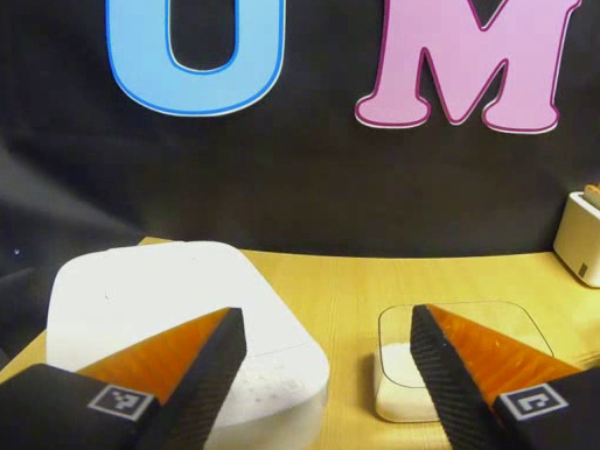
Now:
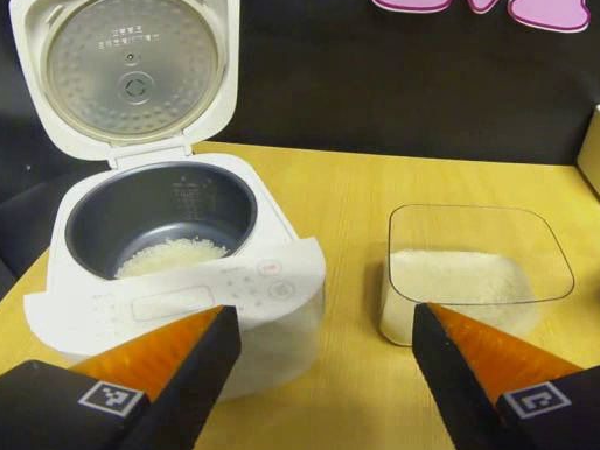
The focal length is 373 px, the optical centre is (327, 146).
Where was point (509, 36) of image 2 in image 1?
[484, 141]
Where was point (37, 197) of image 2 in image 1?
[26, 281]
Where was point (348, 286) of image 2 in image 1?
[342, 374]
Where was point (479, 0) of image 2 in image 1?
[455, 112]
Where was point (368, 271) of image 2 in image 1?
[360, 362]
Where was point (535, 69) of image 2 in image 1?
[508, 167]
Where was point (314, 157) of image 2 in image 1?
[299, 258]
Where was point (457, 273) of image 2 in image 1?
hidden
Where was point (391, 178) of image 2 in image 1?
[375, 277]
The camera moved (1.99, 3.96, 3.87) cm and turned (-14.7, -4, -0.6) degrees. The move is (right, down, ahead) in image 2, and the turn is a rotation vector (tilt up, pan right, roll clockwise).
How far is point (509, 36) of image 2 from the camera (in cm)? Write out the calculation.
Match in image 1: (484, 141)
Lens distortion: too large to triangulate
Depth ≈ 51.4 cm
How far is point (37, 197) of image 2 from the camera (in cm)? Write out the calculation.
Match in image 1: (26, 281)
Lens distortion: too large to triangulate
Depth ≈ 66.9 cm
